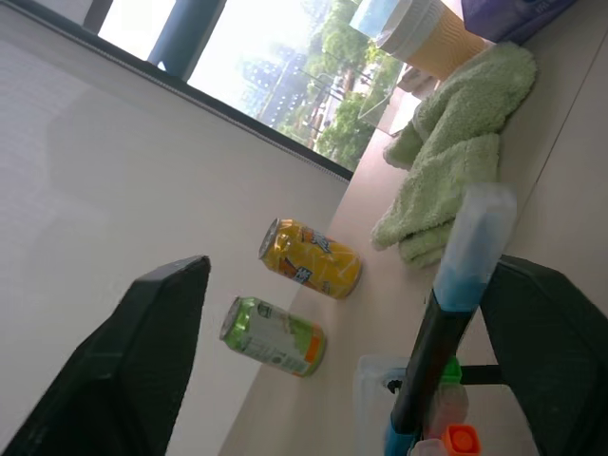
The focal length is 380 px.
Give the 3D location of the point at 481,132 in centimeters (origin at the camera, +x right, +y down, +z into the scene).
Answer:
(13.7, -7.9, 29.2)

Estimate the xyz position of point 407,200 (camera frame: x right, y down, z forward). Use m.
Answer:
(0.084, -0.027, 0.314)

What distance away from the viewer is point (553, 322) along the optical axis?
70 mm

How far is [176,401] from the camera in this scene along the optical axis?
0.258 feet

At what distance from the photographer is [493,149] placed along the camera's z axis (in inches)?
11.07

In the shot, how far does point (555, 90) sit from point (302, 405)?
13.93 inches

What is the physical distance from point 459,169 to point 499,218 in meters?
0.228

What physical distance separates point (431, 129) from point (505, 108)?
6.2cm

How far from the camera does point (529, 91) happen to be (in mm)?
285

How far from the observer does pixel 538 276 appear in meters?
0.077

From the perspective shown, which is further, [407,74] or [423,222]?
[407,74]

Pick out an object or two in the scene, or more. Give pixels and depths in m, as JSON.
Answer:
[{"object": "pen", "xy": [445, 313], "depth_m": 0.085}]

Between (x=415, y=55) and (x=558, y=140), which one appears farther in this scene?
(x=415, y=55)

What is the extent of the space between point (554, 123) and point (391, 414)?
22.9cm

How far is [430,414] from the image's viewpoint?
11.6 cm

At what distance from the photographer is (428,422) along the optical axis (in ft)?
0.380

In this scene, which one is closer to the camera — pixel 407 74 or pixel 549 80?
pixel 549 80

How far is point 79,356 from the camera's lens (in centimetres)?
6.3
